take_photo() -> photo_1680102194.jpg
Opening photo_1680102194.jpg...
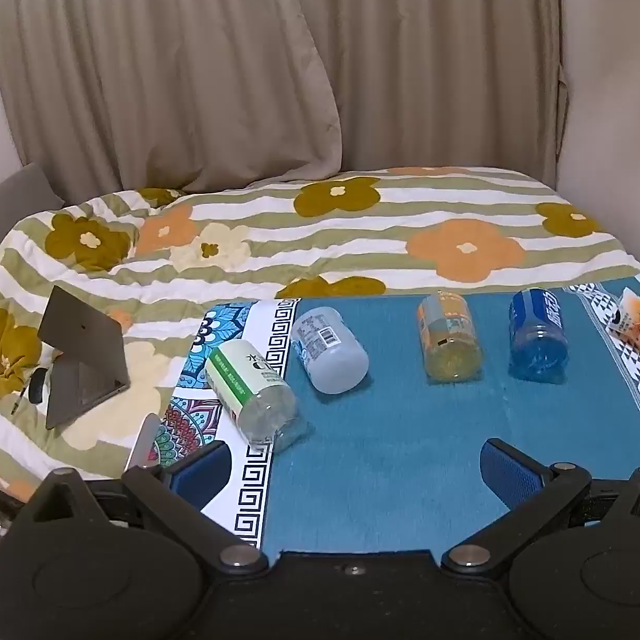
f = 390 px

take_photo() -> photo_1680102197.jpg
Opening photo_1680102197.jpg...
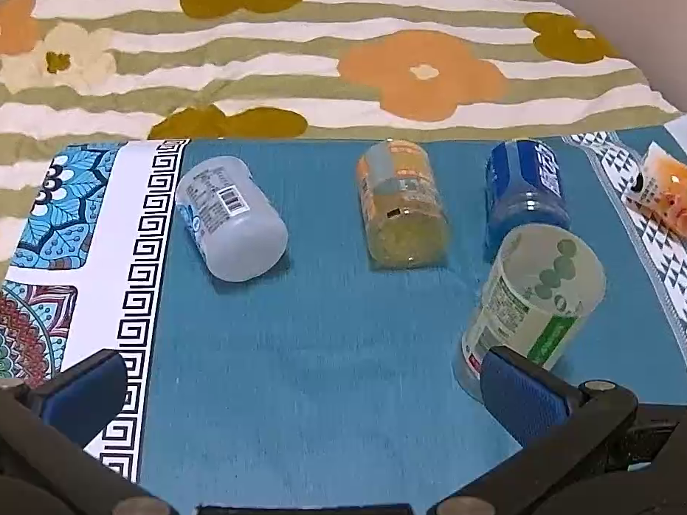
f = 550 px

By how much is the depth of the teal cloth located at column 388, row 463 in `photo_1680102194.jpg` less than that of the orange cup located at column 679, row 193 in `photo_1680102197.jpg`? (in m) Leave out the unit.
0.057
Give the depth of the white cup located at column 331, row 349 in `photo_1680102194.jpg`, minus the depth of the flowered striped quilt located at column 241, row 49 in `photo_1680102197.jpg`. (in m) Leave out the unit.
-0.590
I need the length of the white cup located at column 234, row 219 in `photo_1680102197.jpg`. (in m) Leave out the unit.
0.092
